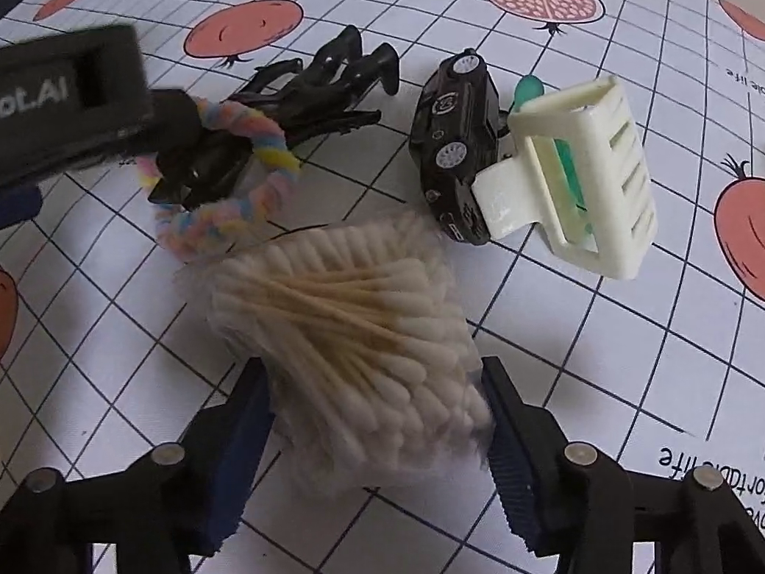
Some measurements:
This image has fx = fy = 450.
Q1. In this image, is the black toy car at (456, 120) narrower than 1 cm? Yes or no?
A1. No.

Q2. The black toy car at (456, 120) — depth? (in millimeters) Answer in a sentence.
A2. From where the picture was taken, the black toy car at (456, 120) is about 131 mm away.

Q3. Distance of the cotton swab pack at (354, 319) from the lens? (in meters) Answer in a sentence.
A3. The cotton swab pack at (354, 319) is at a depth of 0.112 m.

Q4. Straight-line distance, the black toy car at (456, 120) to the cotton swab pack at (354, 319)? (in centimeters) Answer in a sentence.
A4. The cotton swab pack at (354, 319) lies at a distance from the black toy car at (456, 120) of about 6.7 cm.

